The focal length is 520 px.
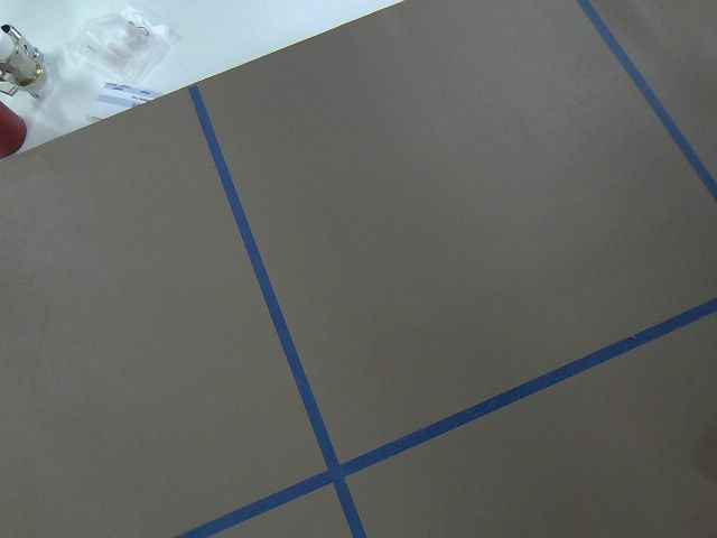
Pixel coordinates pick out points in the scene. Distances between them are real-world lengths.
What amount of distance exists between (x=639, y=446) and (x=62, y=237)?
550mm

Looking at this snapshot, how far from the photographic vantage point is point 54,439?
0.449 m

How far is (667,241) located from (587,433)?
0.613 feet

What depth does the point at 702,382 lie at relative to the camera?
0.427 metres

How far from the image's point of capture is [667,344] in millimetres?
438

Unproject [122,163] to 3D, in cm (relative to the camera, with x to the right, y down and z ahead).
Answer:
(-23.8, -10.9, 52.5)

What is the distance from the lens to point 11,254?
50.3 cm

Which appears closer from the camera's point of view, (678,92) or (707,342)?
(707,342)

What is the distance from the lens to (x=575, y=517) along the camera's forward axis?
1.328ft

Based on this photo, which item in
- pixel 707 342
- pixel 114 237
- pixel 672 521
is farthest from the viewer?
pixel 114 237

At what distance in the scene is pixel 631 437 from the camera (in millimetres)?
419

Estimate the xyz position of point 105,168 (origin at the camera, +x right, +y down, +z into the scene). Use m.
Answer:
(-0.255, -0.104, 0.525)

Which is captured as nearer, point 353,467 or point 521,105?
point 353,467

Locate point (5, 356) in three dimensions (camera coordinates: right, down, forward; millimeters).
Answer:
(-323, 78, 474)

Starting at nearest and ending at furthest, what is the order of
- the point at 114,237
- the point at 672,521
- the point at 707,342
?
the point at 672,521, the point at 707,342, the point at 114,237

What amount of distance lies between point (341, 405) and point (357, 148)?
24.5 centimetres

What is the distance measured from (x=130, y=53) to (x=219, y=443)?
19.84 inches

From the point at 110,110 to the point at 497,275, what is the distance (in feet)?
1.642

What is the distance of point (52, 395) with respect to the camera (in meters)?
0.461

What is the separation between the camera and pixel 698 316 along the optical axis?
0.443 m

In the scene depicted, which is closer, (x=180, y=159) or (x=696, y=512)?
(x=696, y=512)

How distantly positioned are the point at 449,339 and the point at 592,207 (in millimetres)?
181

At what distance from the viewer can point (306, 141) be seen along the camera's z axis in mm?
518
